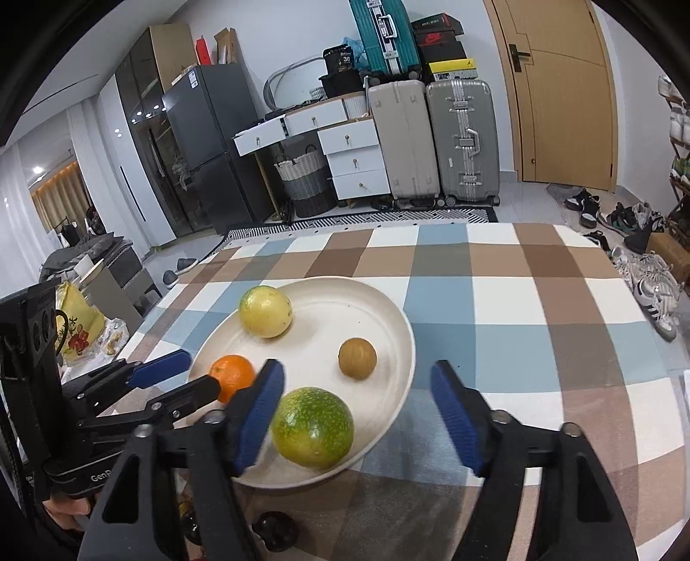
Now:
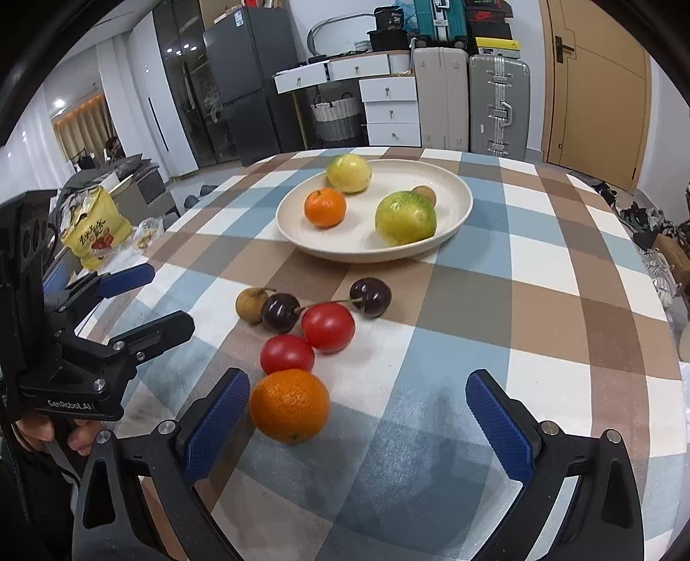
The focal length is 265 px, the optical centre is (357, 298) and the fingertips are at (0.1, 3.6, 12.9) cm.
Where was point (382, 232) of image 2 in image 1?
[280, 451]
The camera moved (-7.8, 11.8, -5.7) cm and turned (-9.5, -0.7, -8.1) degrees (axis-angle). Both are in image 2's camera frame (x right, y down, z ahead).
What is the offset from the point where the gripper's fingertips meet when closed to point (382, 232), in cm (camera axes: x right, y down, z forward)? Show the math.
Match in image 1: (280, 451)
Lens distortion: too large to triangulate
Estimated depth ≈ 21.4 cm
Right of the camera = (x − centre x) × depth ÷ focal length = (382 − 357) × 21.4 ÷ 265 = 2.0 cm
Down from the camera = (y − centre y) × depth ÷ focal length = (232 − 298) × 21.4 ÷ 265 = -5.3 cm
From the fingertips = (right, down, depth) − fingertips = (2.0, -5.3, 21.4) − (0.1, 3.6, 12.9) = (1.9, -8.9, 8.5) cm
Is that point where the fingertips would close? no
